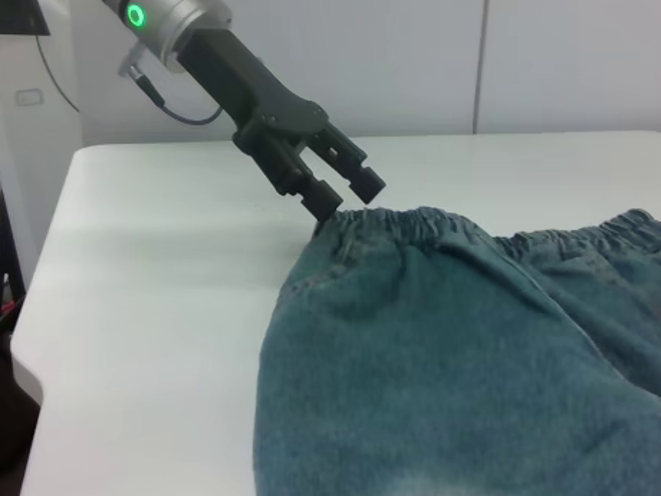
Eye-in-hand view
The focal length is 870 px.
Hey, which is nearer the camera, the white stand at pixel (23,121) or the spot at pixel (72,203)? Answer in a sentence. Comparing the white stand at pixel (23,121) with the spot at pixel (72,203), the nearer to the camera is the spot at pixel (72,203).
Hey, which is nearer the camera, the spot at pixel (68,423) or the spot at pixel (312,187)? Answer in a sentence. Comparing the spot at pixel (68,423) with the spot at pixel (312,187), the nearer to the camera is the spot at pixel (68,423).
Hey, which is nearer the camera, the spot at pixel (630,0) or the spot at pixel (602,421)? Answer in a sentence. Comparing the spot at pixel (630,0) with the spot at pixel (602,421), the nearer to the camera is the spot at pixel (602,421).
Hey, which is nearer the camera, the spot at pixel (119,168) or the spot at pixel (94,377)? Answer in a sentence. Comparing the spot at pixel (119,168) with the spot at pixel (94,377), the nearer to the camera is the spot at pixel (94,377).
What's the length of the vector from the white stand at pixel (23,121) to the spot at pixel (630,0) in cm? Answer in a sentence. The white stand at pixel (23,121) and the spot at pixel (630,0) sit about 112.3 centimeters from each other.
